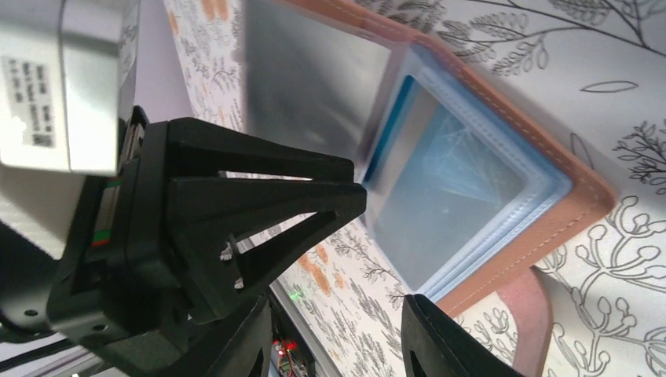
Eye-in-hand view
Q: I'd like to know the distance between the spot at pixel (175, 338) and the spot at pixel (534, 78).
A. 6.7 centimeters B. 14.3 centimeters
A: B
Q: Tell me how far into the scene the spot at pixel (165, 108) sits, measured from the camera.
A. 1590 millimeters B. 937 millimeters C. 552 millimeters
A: C
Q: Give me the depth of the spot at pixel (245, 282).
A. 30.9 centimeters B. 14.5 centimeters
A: B
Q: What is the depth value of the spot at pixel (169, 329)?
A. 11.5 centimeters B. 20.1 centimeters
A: A
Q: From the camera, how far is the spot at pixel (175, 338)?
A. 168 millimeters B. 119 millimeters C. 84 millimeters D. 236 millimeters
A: B
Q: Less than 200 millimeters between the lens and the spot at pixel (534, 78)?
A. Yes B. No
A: A
